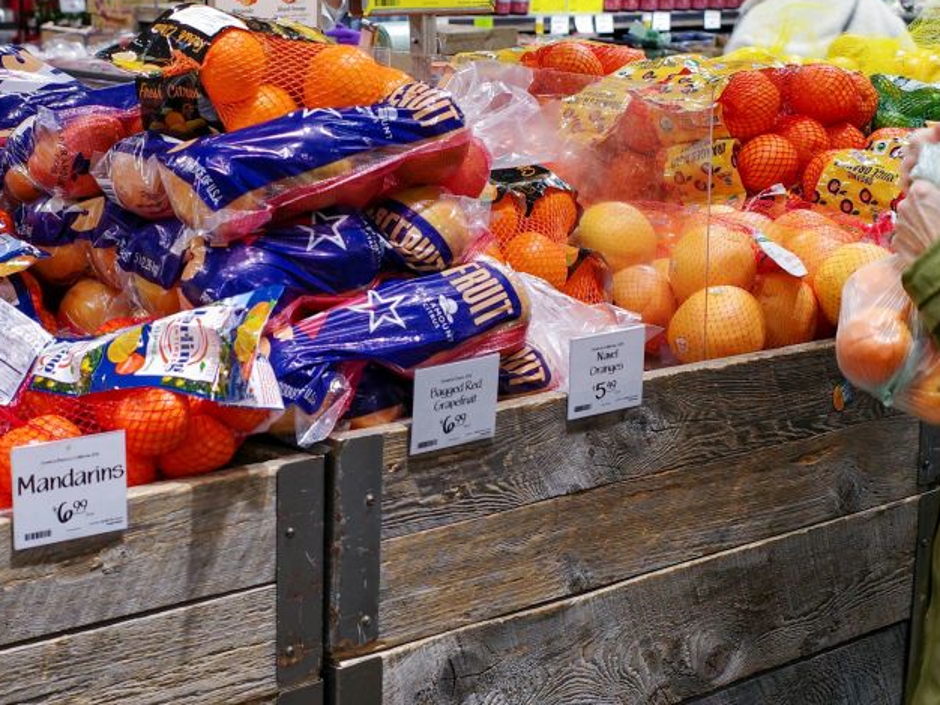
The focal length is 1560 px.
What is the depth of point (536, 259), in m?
2.232
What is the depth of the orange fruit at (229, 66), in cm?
203.1
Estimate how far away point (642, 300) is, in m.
2.242
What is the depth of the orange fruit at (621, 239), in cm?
230.5
